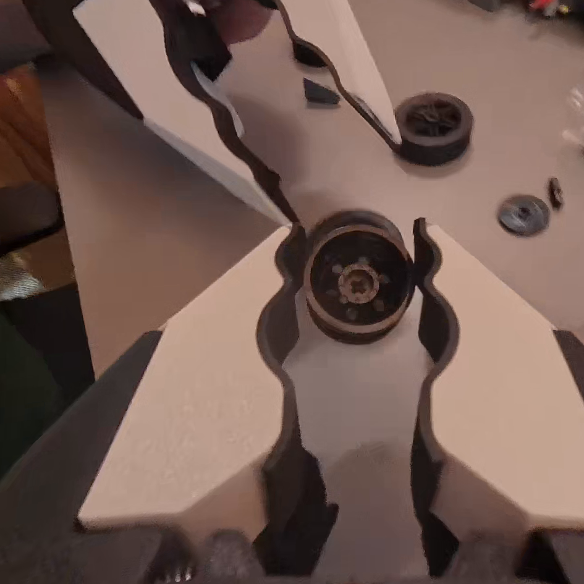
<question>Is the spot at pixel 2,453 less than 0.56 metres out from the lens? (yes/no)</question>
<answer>yes</answer>
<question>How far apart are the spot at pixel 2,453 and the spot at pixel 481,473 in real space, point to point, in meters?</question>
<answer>My estimate is 0.271 metres.</answer>
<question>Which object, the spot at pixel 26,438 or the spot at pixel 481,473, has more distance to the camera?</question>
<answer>Farther: the spot at pixel 26,438</answer>
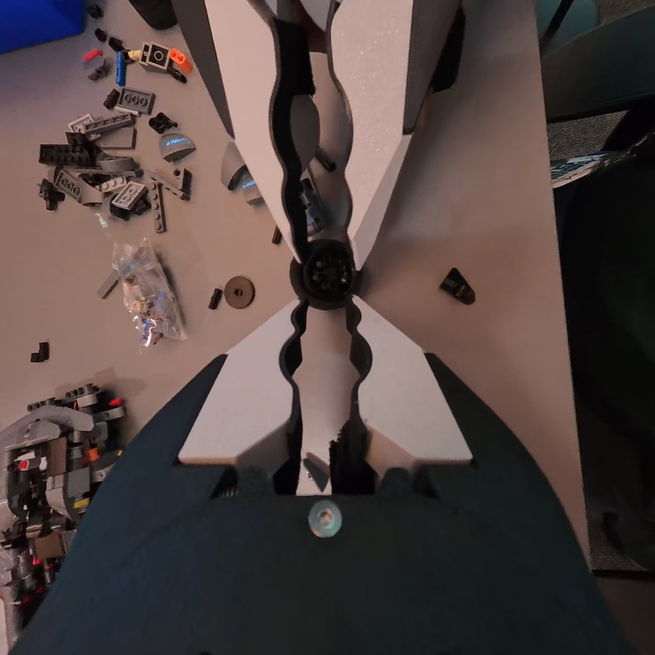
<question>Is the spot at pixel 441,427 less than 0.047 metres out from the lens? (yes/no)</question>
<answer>no</answer>
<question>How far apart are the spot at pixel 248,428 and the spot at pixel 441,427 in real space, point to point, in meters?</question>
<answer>My estimate is 0.049 metres.</answer>
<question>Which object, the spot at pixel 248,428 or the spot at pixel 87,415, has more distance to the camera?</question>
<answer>Farther: the spot at pixel 87,415</answer>
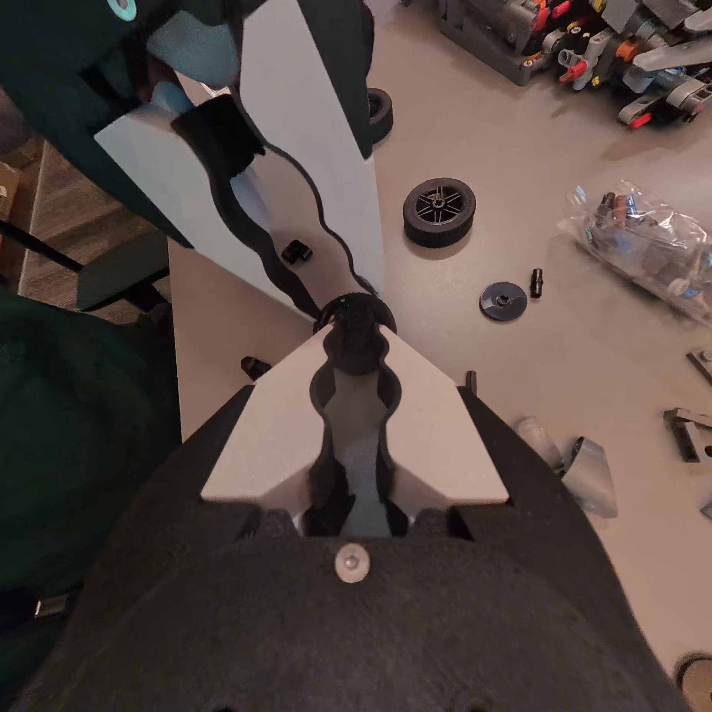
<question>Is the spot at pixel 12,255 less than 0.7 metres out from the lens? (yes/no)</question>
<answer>no</answer>
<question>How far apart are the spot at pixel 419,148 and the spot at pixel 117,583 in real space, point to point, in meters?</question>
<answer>My estimate is 0.266 metres.</answer>
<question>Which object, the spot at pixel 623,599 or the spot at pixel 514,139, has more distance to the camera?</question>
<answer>Farther: the spot at pixel 514,139</answer>
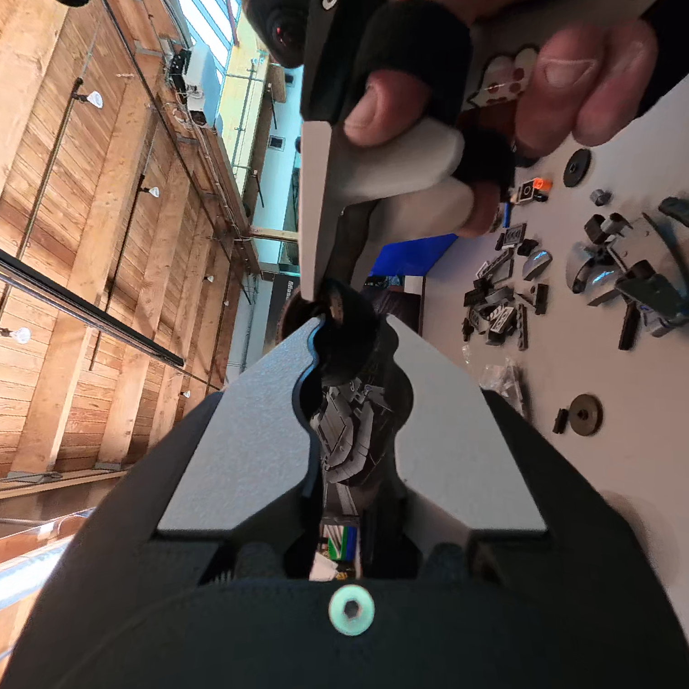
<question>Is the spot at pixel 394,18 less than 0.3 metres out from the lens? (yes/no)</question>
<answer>yes</answer>
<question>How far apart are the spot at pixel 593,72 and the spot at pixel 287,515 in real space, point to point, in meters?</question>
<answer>My estimate is 0.154 metres.</answer>
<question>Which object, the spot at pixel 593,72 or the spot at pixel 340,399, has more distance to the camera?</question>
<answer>Farther: the spot at pixel 340,399</answer>
